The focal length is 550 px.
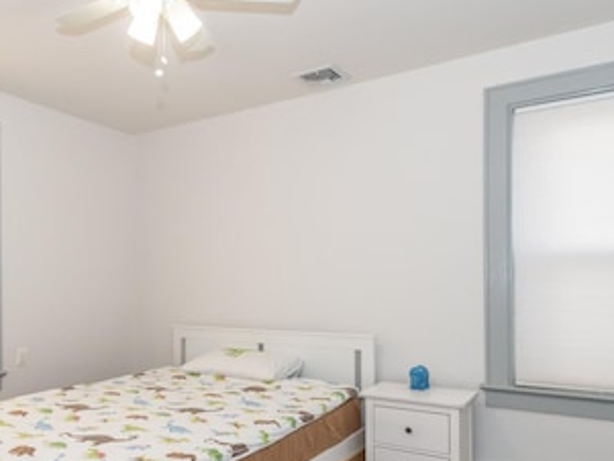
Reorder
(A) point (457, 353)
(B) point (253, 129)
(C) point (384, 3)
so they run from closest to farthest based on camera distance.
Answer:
(C) point (384, 3) → (A) point (457, 353) → (B) point (253, 129)

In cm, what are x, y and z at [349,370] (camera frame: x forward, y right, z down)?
(347, 25, 90)

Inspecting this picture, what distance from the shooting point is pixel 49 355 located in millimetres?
3628

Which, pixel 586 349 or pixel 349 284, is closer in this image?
pixel 586 349

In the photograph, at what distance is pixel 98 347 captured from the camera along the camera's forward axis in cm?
405

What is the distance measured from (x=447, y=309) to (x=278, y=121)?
5.67 feet

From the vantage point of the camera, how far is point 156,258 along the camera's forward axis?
4.42 metres

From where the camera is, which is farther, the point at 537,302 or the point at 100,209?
the point at 100,209

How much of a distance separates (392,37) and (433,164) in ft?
2.53

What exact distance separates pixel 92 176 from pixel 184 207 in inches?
29.4

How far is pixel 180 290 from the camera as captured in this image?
4270mm

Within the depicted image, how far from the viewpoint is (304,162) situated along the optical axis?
3.84 meters

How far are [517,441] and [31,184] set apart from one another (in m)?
3.45

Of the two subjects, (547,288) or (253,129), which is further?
(253,129)

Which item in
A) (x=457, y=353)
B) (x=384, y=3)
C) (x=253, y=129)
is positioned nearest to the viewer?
(x=384, y=3)

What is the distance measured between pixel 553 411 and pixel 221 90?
2744 millimetres

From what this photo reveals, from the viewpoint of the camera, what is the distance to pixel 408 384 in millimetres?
3236

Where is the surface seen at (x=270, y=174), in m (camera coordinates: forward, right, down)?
(3.97, -0.29, -0.38)

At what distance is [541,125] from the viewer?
3.24m

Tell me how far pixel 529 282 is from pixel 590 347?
441 millimetres

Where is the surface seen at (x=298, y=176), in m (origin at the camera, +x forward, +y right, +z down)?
(3.85, -0.08, -0.35)

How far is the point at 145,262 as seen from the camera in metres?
4.47

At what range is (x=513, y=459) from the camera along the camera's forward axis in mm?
3083
